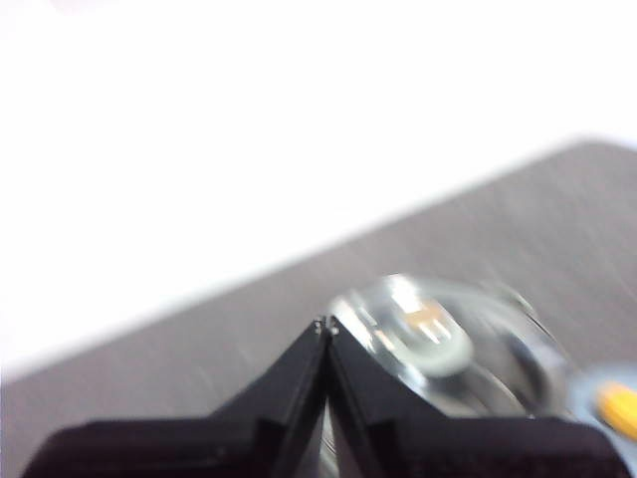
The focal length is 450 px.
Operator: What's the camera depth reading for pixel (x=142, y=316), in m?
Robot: About 0.810 meters.
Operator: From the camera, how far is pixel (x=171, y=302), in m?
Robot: 0.828 meters, roughly.
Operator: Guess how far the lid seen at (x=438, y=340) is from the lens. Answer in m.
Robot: I'd say 0.403 meters.
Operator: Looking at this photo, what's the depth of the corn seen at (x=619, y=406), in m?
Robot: 0.475 meters, roughly.
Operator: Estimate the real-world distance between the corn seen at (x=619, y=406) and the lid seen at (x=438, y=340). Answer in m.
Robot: Around 0.236 meters, point to point.
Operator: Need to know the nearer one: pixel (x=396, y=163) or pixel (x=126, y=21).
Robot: Pixel (x=126, y=21) is in front.
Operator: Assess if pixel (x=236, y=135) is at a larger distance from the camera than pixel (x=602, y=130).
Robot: no
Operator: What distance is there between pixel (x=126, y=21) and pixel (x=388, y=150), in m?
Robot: The distance is about 0.499 meters.
